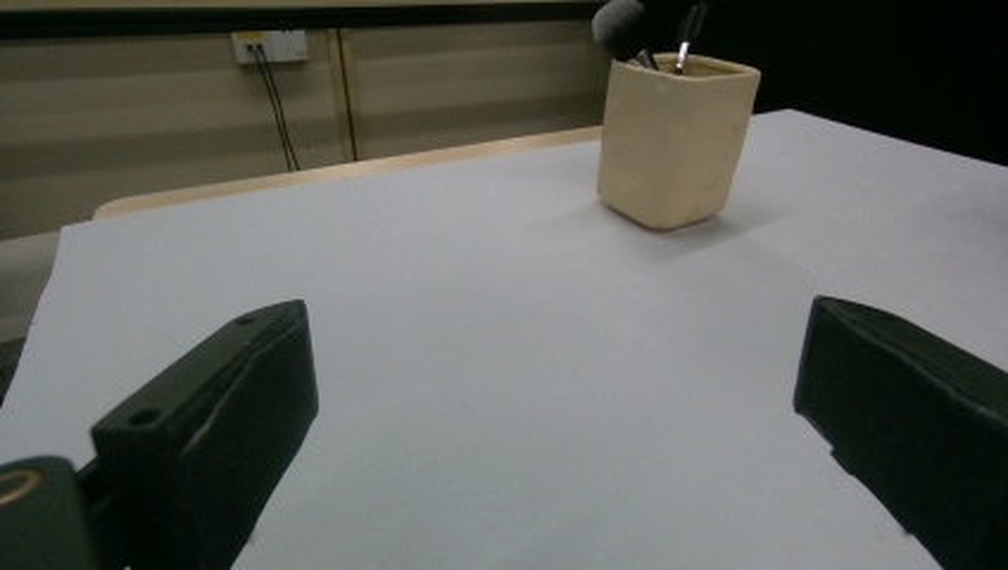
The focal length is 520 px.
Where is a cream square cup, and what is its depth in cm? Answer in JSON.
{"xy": [676, 115], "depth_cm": 32.4}
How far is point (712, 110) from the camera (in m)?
0.33
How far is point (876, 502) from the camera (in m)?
0.19
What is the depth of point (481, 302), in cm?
29.3
